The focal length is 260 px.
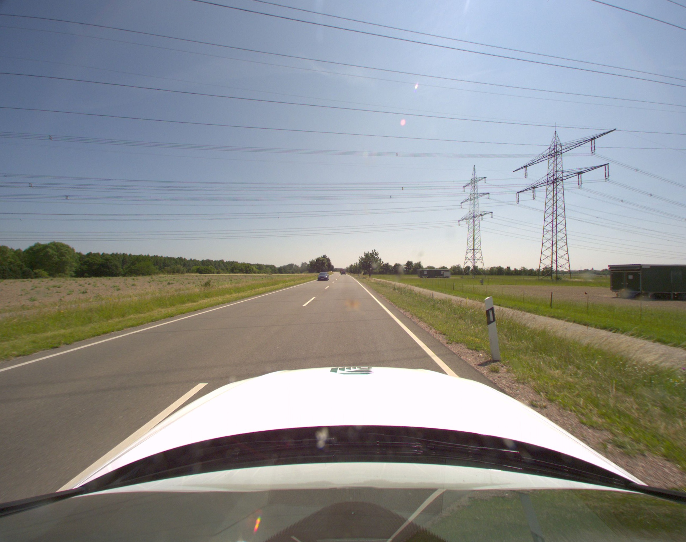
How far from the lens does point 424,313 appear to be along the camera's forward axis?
9488 millimetres

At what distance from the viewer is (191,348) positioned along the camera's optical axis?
5.24 meters

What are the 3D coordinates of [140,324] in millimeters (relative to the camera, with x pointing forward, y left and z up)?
(7791, 6305, -1649)

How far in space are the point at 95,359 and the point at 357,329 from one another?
525 cm

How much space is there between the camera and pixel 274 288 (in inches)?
917

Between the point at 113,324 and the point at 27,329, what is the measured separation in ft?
5.35

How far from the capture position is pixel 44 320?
753 cm

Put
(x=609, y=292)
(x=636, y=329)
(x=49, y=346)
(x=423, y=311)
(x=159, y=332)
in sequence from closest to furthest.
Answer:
(x=49, y=346)
(x=159, y=332)
(x=423, y=311)
(x=636, y=329)
(x=609, y=292)

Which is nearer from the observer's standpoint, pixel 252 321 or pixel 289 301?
pixel 252 321

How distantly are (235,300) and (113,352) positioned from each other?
9279 millimetres

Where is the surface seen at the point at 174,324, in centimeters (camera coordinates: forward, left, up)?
(774, 523, -163)

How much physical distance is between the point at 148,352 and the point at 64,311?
20.8ft

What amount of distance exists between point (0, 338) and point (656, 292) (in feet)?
142

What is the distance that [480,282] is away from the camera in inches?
1907

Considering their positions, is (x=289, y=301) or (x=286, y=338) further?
(x=289, y=301)

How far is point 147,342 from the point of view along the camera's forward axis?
18.7 feet

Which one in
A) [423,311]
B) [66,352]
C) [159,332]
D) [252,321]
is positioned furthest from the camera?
[423,311]

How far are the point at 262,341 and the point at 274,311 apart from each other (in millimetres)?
4473

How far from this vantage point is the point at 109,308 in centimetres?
968

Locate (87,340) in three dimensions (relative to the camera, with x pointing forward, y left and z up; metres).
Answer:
(6.04, 6.12, -1.66)

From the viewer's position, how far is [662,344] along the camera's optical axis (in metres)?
8.85

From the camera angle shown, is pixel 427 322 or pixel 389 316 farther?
pixel 389 316

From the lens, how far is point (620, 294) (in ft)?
90.3
